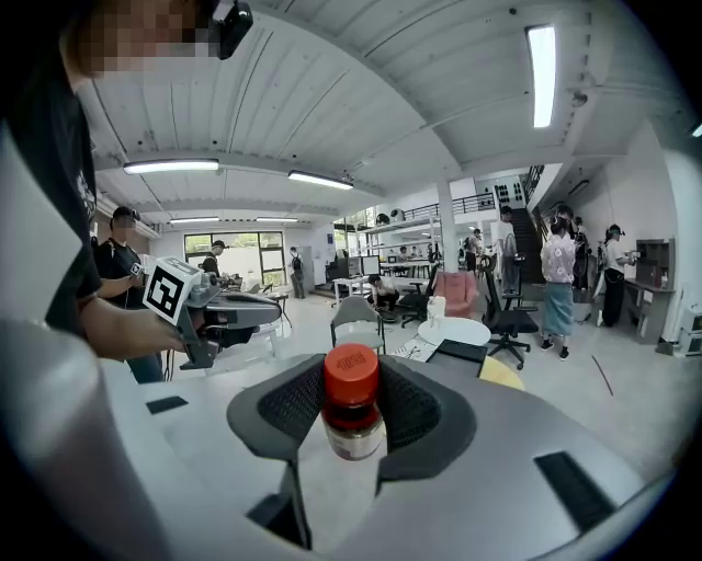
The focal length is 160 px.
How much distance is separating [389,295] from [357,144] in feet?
8.654

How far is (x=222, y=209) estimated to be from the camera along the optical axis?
10.647 ft

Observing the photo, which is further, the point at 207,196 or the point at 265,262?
the point at 265,262

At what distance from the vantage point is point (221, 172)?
6.804ft

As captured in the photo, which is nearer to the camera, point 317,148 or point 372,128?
point 372,128

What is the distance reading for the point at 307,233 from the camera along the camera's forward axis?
5.786 meters

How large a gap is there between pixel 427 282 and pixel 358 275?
1.516m

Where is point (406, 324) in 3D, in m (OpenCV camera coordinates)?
(0.924, 0.823, 2.700)

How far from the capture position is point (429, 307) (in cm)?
114.5

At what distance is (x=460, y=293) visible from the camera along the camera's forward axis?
2.421m

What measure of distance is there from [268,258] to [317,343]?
4.031 meters

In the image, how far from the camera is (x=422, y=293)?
287.9 cm

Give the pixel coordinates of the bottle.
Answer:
(352, 408)

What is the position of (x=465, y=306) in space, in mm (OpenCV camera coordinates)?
(1611, 422, 2081)

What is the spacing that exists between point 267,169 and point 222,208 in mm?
2114

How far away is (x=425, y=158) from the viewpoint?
94.71 inches

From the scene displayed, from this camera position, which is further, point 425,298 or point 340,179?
point 340,179

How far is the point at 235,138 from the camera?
148.4 centimetres
